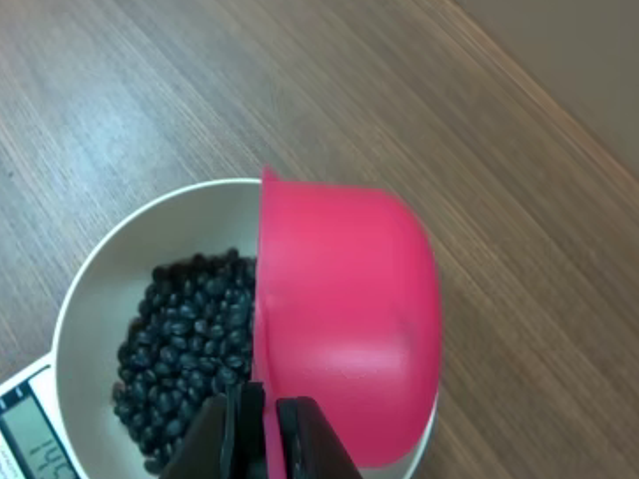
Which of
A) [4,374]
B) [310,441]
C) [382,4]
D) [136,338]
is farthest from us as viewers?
[382,4]

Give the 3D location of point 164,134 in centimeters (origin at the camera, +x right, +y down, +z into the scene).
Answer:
(-11.2, -7.5, 39.9)

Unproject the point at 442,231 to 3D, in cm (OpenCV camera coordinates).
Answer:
(8.5, -0.6, 40.9)

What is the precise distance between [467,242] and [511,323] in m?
0.06

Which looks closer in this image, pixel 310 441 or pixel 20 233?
pixel 310 441

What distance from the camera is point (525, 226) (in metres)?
0.42

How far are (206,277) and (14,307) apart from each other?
0.434ft

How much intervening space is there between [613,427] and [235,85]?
0.34 meters

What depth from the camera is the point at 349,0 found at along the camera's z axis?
47.8 cm

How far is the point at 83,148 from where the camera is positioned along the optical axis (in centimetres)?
38.3

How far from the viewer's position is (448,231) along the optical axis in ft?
1.34

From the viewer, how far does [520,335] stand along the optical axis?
389 mm

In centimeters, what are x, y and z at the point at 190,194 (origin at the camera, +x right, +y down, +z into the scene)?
(-6.3, -2.2, 27.5)

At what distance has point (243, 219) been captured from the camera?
300 millimetres

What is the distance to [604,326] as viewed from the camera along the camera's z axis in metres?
0.40

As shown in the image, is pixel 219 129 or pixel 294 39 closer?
pixel 219 129

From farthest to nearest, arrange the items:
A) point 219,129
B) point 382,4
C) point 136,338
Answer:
point 382,4
point 219,129
point 136,338

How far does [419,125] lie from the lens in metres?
0.44

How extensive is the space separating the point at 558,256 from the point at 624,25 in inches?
6.38

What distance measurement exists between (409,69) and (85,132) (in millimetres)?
255

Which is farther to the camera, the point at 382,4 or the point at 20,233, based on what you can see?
the point at 382,4

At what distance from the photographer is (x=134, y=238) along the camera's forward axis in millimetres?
272

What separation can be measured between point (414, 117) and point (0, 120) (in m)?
0.30
